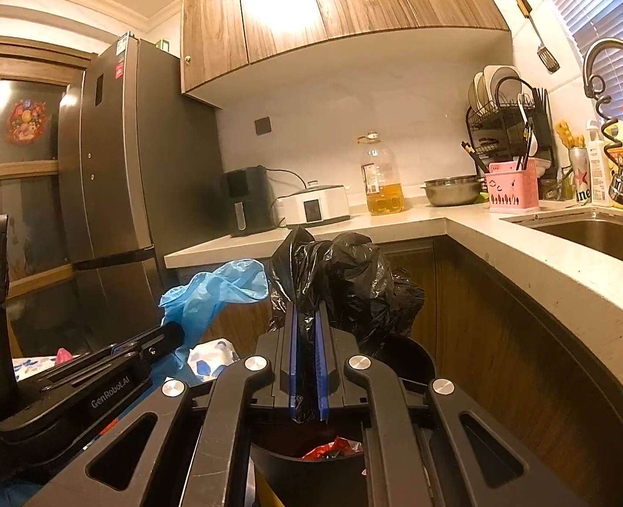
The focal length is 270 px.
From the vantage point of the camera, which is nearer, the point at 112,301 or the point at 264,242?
the point at 264,242

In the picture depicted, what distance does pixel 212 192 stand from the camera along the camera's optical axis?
128.4 cm

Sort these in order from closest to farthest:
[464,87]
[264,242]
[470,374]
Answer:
1. [470,374]
2. [264,242]
3. [464,87]

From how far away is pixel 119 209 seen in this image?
80.0 cm

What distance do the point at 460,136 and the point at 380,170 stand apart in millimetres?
518

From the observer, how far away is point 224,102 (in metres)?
1.25

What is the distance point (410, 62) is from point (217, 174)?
1174 mm

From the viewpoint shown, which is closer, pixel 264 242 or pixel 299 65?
pixel 264 242

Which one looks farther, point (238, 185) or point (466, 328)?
point (238, 185)

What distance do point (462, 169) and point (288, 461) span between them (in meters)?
1.34

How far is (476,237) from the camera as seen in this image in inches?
16.91

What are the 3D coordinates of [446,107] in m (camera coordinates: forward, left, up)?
(1.059, -0.667, 0.707)

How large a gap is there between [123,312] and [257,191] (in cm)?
80.5

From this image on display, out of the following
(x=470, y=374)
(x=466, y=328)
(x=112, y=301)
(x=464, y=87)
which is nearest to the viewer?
(x=470, y=374)

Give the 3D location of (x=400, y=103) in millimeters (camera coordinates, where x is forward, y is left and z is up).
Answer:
(1114, -438, 723)

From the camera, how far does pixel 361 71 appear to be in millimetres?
1113

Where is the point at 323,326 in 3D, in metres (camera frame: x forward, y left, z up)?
(0.106, -0.005, -0.030)

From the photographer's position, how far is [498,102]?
26.96 inches

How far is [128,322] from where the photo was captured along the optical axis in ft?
3.02

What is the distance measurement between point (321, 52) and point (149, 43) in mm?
791

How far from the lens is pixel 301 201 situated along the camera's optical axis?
3.312 ft

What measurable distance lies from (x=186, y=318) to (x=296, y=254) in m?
0.09

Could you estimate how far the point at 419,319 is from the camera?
0.76m
